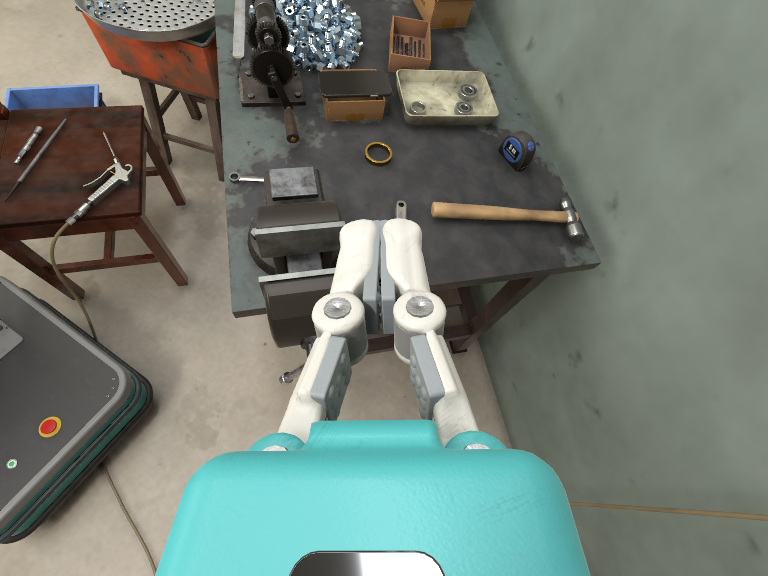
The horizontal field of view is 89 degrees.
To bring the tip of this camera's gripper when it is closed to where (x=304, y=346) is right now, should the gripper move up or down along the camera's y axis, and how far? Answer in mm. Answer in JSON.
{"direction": "down", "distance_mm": 93}

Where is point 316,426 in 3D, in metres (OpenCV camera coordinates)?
(-0.011, 0.023, 0.066)

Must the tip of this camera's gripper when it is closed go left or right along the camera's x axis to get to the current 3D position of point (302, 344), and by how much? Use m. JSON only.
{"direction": "left", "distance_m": 0.116}

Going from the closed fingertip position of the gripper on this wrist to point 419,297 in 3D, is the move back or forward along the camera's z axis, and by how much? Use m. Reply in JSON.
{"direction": "back", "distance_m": 0.024}

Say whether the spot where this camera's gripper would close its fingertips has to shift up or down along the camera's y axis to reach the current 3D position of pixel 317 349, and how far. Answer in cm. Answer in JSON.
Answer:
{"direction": "down", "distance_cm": 2.2}

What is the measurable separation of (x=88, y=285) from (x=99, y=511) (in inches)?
28.96

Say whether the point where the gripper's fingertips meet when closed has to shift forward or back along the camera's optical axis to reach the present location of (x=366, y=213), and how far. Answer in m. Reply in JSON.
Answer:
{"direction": "forward", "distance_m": 0.647}

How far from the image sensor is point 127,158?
3.602 ft

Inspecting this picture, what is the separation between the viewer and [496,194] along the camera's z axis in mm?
835

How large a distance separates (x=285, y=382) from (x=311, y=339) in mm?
117

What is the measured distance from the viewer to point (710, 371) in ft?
2.127

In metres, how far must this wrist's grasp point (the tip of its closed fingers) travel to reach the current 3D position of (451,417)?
0.055

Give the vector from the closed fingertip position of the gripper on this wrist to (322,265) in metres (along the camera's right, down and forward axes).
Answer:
(-0.103, -0.029, 0.542)

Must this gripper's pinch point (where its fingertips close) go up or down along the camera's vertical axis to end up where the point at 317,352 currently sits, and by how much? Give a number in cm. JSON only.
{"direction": "down", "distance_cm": 2.3}

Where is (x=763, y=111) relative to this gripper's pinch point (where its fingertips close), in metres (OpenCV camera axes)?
(0.516, -0.231, 0.412)

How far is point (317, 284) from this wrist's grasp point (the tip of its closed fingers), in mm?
402

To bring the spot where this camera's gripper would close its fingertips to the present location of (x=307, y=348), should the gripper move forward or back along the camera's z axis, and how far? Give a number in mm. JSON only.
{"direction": "forward", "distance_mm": 442}

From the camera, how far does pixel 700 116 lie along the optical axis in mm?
612

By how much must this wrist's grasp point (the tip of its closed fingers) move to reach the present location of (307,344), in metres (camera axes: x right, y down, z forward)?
(-0.109, 0.090, 0.443)
